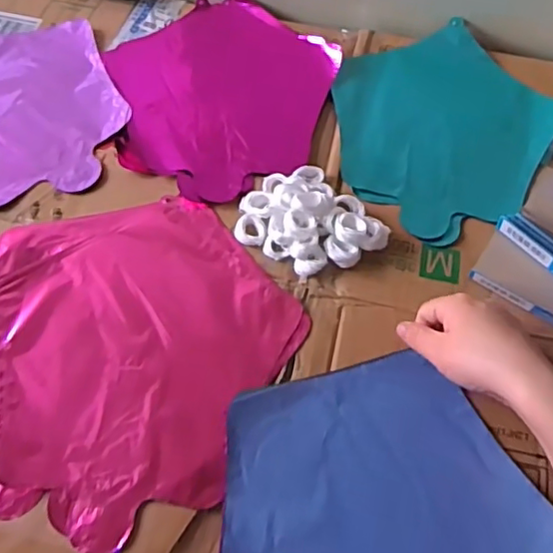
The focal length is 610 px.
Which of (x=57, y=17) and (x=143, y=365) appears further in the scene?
(x=57, y=17)

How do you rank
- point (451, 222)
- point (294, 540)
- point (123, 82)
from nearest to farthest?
point (294, 540) < point (451, 222) < point (123, 82)

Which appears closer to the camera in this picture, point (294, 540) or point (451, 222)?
point (294, 540)

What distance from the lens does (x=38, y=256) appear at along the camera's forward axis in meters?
0.531

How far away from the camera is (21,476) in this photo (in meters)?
0.457

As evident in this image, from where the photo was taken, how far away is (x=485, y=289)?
517 millimetres

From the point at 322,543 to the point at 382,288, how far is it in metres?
0.195

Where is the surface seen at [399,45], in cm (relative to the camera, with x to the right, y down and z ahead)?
(13.8, -25.9, 65.4)

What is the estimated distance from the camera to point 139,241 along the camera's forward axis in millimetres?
538

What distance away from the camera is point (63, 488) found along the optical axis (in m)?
0.454

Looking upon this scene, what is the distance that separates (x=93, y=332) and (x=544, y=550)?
36.5 centimetres

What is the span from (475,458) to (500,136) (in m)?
0.307

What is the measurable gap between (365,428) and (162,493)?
6.02 inches

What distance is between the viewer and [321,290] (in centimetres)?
51.7

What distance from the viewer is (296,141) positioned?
1.926 feet

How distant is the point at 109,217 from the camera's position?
55.4 cm

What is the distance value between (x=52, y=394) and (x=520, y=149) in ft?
1.540

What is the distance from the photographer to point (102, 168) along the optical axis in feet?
1.884

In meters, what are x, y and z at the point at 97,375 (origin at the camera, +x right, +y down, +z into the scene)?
(-0.138, 0.075, 0.489)

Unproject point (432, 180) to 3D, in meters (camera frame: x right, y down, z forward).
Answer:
(0.147, -0.091, 0.564)

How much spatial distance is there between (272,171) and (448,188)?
0.167m

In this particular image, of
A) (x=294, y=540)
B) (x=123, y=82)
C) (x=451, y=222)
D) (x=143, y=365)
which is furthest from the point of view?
(x=123, y=82)
